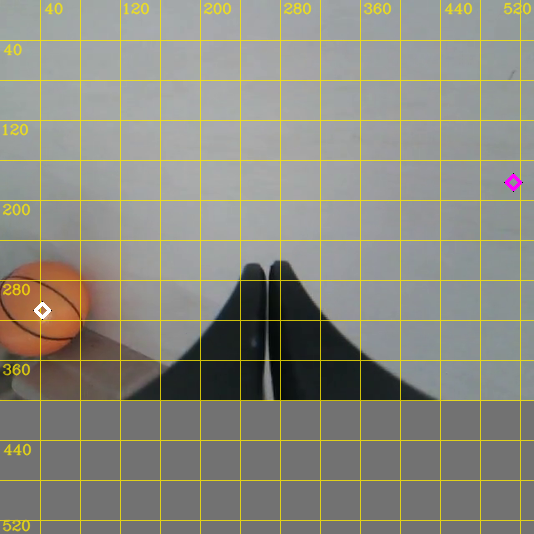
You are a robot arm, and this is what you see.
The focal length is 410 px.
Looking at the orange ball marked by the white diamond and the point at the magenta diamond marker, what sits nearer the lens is the point at the magenta diamond marker.
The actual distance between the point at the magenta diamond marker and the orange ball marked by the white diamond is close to 0.26 m.
